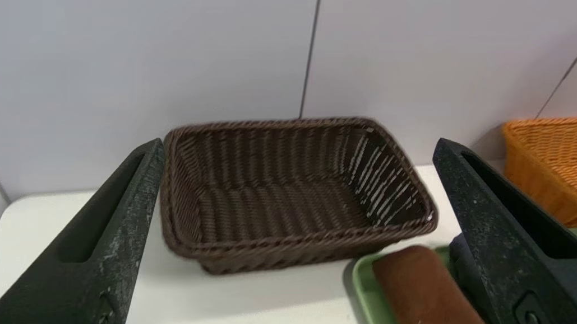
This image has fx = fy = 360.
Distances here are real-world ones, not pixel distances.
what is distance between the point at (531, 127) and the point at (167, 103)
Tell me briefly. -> 57.2 cm or so.
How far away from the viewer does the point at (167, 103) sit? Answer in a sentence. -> It's roughly 43.9 cm from the lens.
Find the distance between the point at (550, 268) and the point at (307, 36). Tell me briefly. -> About 39.1 cm apart.
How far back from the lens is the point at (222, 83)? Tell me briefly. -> About 43.9 cm.
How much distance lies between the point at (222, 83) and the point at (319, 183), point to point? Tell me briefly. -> About 21.3 cm.
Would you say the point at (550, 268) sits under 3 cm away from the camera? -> no
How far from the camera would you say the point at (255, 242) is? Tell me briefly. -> Approximately 35.0 cm.
